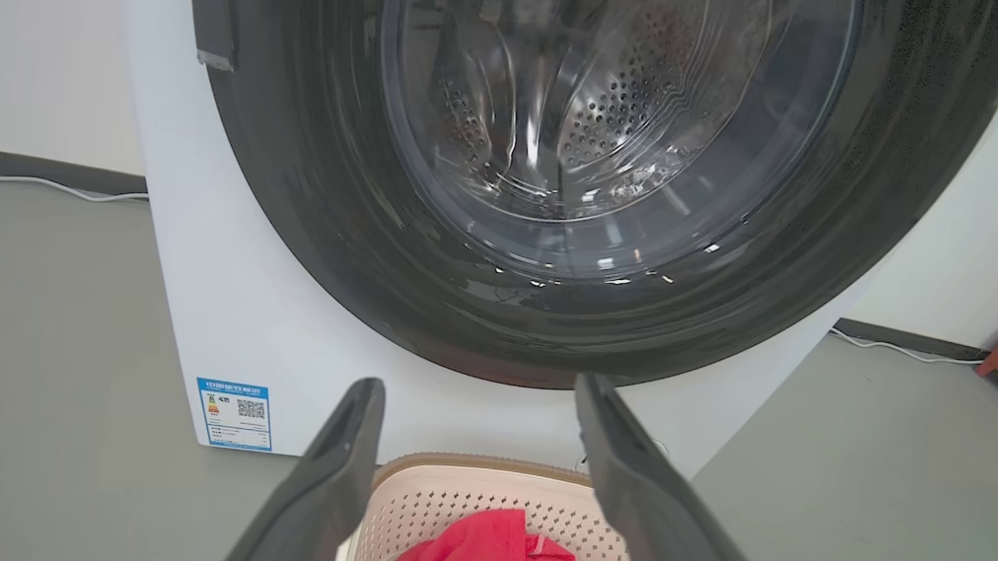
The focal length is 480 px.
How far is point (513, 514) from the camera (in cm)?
49.2
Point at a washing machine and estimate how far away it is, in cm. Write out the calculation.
Pixel: (512, 183)
Opposite edges: (155, 227), (911, 227)
Span in the image = 911 − 155 = 756 px
Real span ≈ 56.7 cm
Distance from the camera = focal length × real span / span in the image = 480 × 56.7 / 756 = 36.0 cm
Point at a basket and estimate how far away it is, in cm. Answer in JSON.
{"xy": [433, 487], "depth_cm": 47.8}
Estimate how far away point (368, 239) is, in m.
0.356
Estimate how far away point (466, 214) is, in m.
0.387
